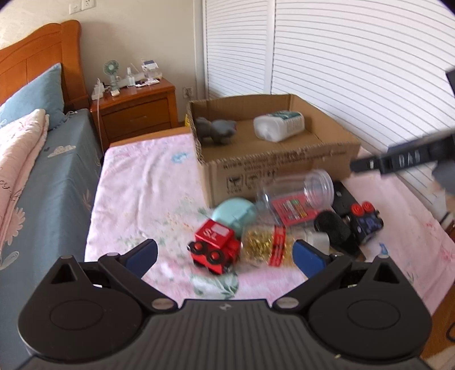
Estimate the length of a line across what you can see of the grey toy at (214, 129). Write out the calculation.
Real size: about 4.2 cm
Edge pixels: (213, 143), (215, 119)
Size in pixels = sqrt((215 - 213)^2 + (143 - 119)^2) = 24 px
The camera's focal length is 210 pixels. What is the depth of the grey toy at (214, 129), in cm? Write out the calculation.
Distance from the camera = focal length * real size / size in pixels = 210 * 4.2 / 24 = 36.8 cm
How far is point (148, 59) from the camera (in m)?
1.166
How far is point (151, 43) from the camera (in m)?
1.101
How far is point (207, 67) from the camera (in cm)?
133.3
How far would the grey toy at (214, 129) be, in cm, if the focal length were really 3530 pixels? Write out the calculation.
Distance from the camera = focal length * real size / size in pixels = 3530 * 4.2 / 24 = 617.8 cm
